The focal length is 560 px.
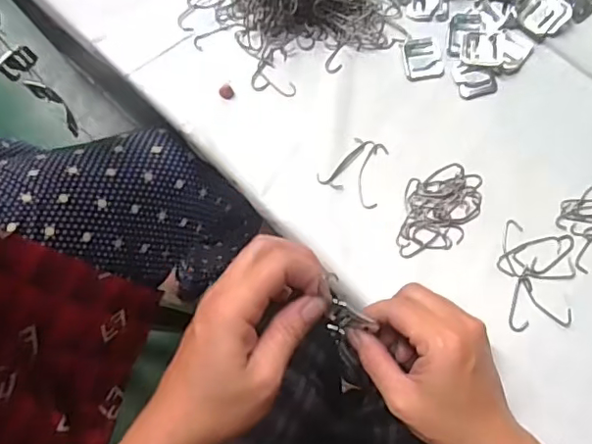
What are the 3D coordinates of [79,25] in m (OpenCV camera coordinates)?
(-0.182, -0.169, 0.499)

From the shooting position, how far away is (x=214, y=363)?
11.50 inches

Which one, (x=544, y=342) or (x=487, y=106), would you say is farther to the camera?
(x=487, y=106)

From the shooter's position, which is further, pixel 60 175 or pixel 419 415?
pixel 60 175

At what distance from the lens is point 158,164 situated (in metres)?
0.57

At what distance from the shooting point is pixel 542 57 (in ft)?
1.40

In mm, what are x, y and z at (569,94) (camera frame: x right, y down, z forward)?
(218, -101, 416)

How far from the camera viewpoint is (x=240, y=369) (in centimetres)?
29.4

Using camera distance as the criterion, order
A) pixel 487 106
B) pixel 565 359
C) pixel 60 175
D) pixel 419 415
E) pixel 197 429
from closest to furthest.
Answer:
pixel 197 429, pixel 419 415, pixel 565 359, pixel 487 106, pixel 60 175

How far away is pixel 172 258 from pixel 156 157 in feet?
0.35

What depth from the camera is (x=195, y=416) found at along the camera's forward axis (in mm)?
291

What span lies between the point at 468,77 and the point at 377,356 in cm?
23.4

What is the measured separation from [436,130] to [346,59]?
96mm

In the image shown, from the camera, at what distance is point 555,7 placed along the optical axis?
1.406 feet

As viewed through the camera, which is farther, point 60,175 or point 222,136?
point 60,175

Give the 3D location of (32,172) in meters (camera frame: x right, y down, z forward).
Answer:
(-0.232, -0.045, 0.531)

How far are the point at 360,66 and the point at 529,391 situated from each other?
0.28 metres

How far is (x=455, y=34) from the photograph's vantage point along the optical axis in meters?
0.44

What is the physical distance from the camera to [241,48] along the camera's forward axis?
0.47m

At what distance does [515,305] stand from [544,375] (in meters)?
0.05

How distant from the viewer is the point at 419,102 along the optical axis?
0.43 m

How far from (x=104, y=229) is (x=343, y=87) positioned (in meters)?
0.26

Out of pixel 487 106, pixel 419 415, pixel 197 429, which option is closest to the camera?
pixel 197 429
